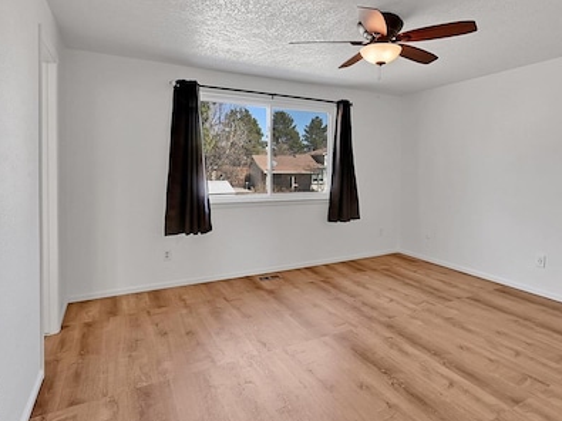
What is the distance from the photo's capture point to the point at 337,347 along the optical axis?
8.64ft

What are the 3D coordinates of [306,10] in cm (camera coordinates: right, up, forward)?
(18, 133, 234)

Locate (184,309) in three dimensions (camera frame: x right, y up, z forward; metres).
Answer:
(-0.80, -0.84, 3.47)

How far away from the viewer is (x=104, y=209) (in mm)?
3772

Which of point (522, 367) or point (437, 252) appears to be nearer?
point (522, 367)

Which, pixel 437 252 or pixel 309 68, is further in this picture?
pixel 437 252

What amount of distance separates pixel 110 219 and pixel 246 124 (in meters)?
1.69

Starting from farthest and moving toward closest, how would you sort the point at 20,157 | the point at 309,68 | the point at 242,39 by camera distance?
the point at 309,68 > the point at 242,39 > the point at 20,157

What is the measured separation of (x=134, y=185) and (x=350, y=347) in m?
2.57

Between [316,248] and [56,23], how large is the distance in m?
3.37

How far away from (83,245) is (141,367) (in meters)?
1.64

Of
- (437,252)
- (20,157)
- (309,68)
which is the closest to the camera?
(20,157)

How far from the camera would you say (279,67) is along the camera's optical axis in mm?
3705

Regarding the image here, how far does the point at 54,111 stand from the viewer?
9.78 feet

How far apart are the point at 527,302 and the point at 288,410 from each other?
2.55 m

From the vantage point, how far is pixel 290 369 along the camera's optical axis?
2419 millimetres

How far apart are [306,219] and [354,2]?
2861 millimetres

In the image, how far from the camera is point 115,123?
12.2 feet

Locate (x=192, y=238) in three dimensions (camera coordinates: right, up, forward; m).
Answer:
(-0.88, -0.27, 4.11)

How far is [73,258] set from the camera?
12.2ft

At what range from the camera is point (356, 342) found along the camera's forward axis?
2699mm

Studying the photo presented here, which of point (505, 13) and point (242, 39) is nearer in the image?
point (505, 13)

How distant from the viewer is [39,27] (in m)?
2.25
